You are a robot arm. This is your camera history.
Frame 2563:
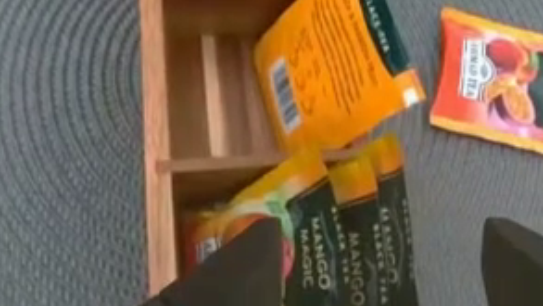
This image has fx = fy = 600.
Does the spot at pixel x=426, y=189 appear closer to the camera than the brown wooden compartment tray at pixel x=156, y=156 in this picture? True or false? False.
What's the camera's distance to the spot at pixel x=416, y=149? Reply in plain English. The picture puts the spot at pixel x=416, y=149 at a depth of 266 millimeters.
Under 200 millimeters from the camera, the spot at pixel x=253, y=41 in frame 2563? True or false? False.
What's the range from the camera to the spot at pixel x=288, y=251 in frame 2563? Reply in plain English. The range from the camera to the spot at pixel x=288, y=251 in frame 2563 is 196 millimeters.
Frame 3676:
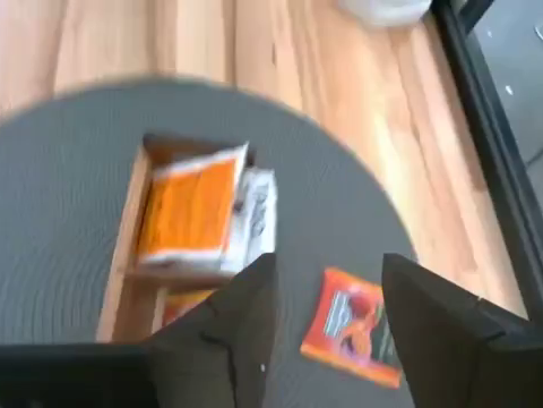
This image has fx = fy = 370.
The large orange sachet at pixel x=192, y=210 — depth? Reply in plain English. Along the camera's viewing axis, the large orange sachet at pixel x=192, y=210 is 229 millimeters out.
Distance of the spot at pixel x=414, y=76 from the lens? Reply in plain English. The range from the camera to the spot at pixel x=414, y=76 is 383 millimeters.
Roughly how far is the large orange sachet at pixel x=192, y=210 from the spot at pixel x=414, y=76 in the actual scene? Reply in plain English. As the crow flies, the large orange sachet at pixel x=192, y=210 to the spot at pixel x=414, y=76 is 291 millimeters.
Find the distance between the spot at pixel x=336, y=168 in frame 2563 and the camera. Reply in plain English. The spot at pixel x=336, y=168 in frame 2563 is at a depth of 197 millimeters.
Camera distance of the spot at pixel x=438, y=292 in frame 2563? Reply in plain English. Measured from the camera, the spot at pixel x=438, y=292 in frame 2563 is 242 millimeters away.
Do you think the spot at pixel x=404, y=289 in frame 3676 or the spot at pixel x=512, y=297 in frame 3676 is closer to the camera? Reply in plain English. Of the spot at pixel x=404, y=289 in frame 3676 and the spot at pixel x=512, y=297 in frame 3676, the lower depth value goes to the spot at pixel x=404, y=289 in frame 3676.
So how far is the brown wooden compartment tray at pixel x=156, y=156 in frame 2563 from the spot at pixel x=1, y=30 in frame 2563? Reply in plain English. distance from the brown wooden compartment tray at pixel x=156, y=156 in frame 2563 to the spot at pixel x=1, y=30 in frame 2563 is roughly 116 millimeters
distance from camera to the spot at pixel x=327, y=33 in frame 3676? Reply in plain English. The spot at pixel x=327, y=33 in frame 3676 is at a depth of 384 millimeters.
